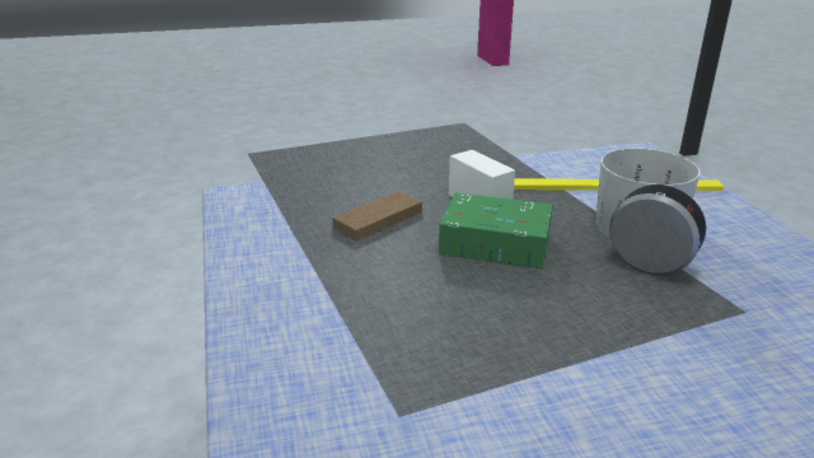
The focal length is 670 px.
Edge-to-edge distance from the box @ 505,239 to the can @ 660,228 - 5.8 cm
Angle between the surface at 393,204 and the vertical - 90 degrees
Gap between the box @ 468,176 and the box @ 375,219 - 5.4 cm
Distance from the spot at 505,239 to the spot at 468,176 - 13.5 cm
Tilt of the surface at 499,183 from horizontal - 89 degrees
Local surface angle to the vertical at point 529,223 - 90 degrees
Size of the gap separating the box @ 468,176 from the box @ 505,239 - 1.8 cm
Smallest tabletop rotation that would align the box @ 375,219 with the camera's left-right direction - 44 degrees
